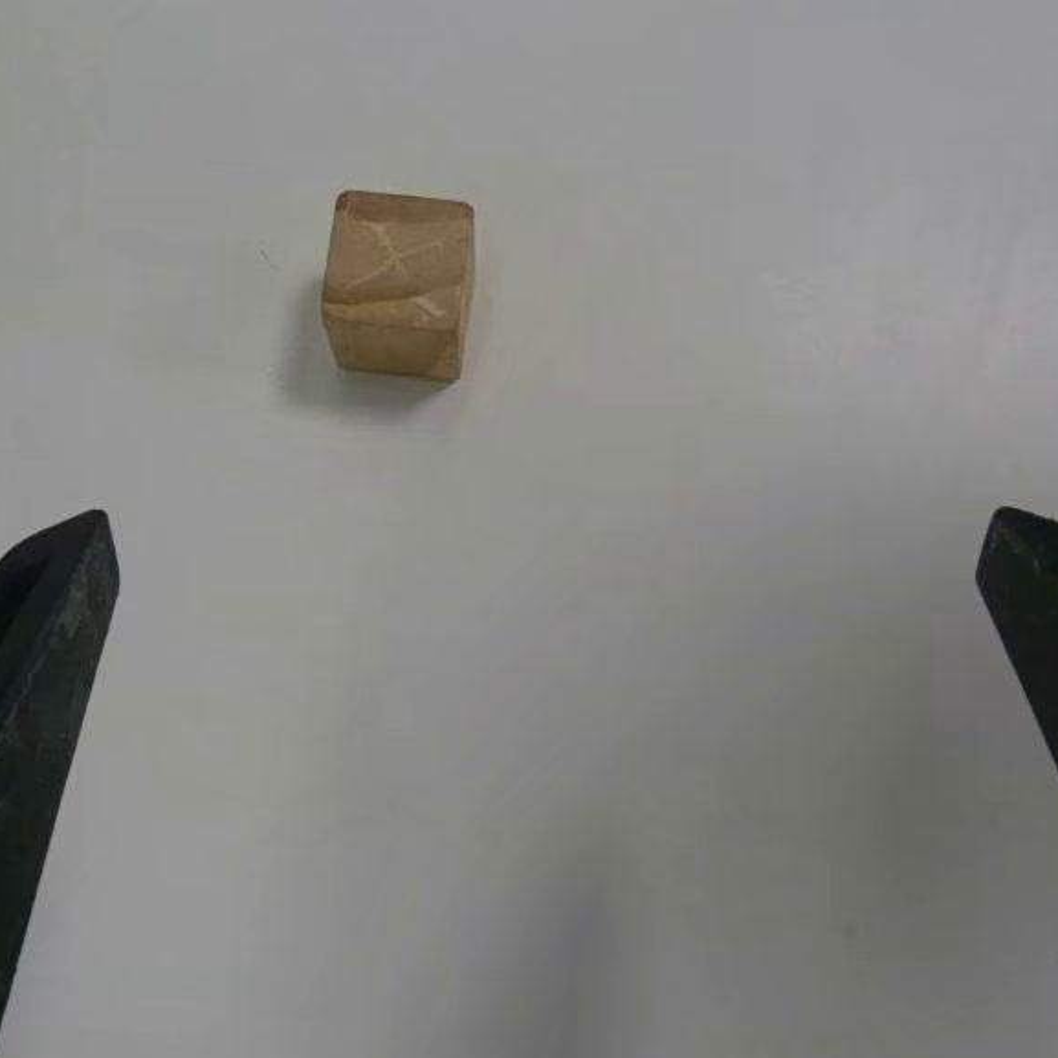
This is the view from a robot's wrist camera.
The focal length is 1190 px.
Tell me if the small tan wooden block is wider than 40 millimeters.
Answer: No.
